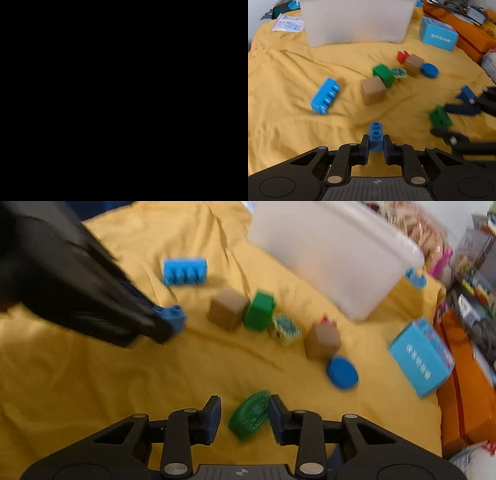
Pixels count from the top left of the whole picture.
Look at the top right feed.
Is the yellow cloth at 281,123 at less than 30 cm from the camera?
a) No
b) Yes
b)
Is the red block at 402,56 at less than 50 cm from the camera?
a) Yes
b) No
a)
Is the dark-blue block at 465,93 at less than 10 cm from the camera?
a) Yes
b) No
b)
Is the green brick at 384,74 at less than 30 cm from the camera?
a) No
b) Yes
b)
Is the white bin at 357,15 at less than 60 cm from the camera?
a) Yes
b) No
a)
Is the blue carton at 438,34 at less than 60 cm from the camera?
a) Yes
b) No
a)
